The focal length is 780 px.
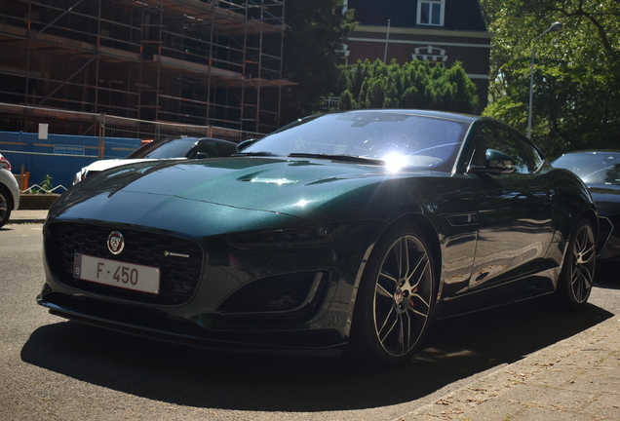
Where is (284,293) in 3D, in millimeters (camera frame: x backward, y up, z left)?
(-3535, -378, 117)

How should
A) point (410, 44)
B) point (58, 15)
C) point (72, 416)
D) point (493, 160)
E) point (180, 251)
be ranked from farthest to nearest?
point (410, 44)
point (58, 15)
point (493, 160)
point (180, 251)
point (72, 416)

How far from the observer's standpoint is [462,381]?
3.92 m

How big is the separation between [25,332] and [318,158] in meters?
1.95

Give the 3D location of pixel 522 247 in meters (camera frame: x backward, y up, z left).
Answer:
(-5.17, -0.24, -1.41)

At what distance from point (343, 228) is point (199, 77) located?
98.2 feet

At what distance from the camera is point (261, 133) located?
3516 cm

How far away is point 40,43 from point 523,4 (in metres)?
19.0

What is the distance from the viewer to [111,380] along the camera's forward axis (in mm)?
3494

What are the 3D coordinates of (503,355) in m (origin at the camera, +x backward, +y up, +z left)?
(-4.54, -0.84, -1.13)

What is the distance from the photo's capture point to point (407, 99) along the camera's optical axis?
3744 centimetres

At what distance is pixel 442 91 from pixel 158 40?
47.6 feet

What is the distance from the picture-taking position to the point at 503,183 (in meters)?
5.07

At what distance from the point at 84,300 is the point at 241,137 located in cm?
2586

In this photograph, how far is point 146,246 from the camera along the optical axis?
12.0 ft

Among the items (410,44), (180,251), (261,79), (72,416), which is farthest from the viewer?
(410,44)

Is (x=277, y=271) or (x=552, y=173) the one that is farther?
(x=552, y=173)

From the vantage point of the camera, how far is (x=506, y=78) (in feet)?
201

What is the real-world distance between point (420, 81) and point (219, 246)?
1419 inches

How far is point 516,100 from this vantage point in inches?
1230

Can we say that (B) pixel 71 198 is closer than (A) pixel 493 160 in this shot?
Yes

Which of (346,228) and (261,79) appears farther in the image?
(261,79)

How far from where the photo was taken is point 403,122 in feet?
16.9
